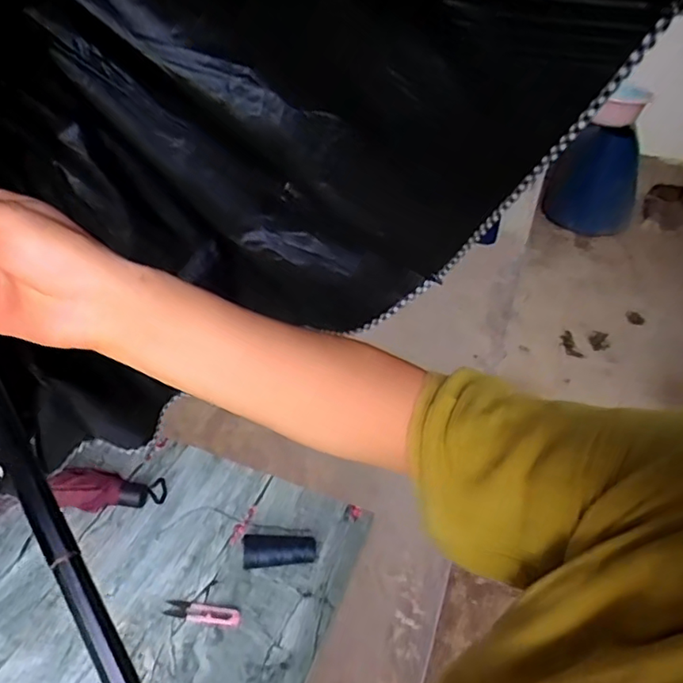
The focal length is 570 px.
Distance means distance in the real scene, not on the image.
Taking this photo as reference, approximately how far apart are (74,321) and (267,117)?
10.14 inches

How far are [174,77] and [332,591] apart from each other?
677mm

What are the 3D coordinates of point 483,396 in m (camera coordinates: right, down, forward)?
(0.091, 0.035, 0.362)

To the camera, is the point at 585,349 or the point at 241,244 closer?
the point at 241,244

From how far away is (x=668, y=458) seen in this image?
24.6 centimetres

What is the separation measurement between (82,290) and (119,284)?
0.72 inches

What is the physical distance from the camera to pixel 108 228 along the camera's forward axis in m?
0.548

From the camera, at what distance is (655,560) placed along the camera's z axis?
0.237m

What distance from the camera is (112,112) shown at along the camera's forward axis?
0.483 metres

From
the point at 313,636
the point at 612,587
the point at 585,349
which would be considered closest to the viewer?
the point at 612,587

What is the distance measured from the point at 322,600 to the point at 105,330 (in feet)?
2.006

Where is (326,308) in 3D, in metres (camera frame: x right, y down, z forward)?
(-0.017, -0.038, 0.660)

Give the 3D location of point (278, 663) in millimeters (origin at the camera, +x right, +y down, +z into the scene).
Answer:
(-78, 401, 706)

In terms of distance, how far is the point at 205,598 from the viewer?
2.540ft

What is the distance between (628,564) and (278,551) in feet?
2.057

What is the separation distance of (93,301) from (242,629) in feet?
1.958

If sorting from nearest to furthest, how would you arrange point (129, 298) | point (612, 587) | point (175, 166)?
1. point (612, 587)
2. point (129, 298)
3. point (175, 166)

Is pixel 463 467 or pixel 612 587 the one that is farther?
pixel 463 467

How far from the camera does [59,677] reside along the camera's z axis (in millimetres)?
686

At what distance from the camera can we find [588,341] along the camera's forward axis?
2507mm

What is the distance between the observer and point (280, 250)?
0.589 meters

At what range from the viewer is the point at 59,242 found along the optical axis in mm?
283

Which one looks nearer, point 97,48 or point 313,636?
point 97,48
